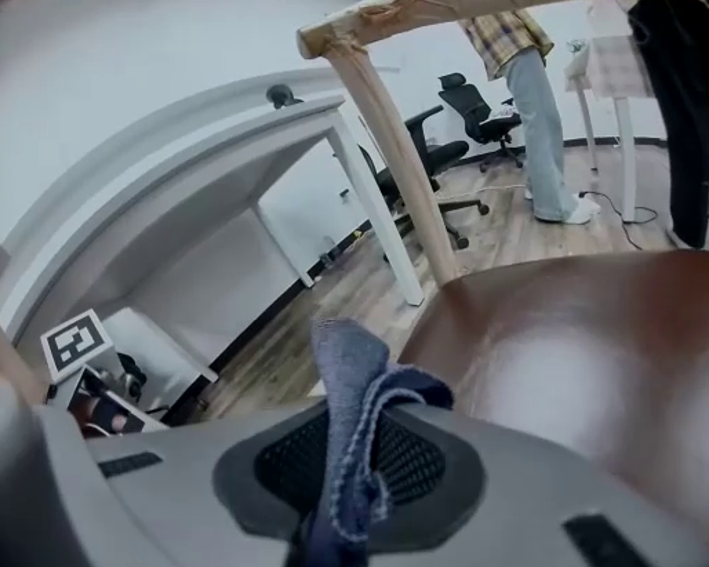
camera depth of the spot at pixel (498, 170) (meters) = 1.64
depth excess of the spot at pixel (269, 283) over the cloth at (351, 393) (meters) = 1.26
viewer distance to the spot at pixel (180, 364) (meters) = 0.98
